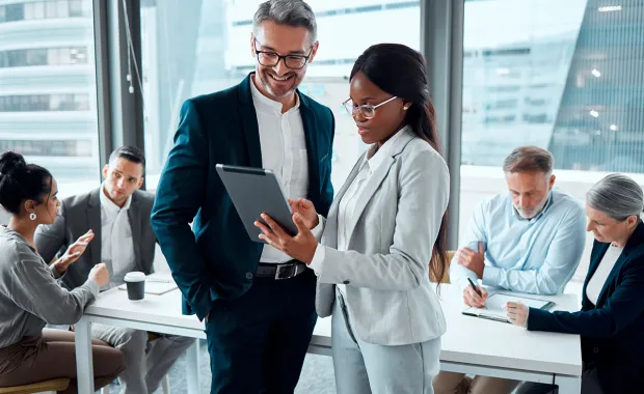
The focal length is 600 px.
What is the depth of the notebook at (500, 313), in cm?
232.2
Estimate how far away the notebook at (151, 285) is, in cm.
266.4
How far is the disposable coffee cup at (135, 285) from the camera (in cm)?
243.4
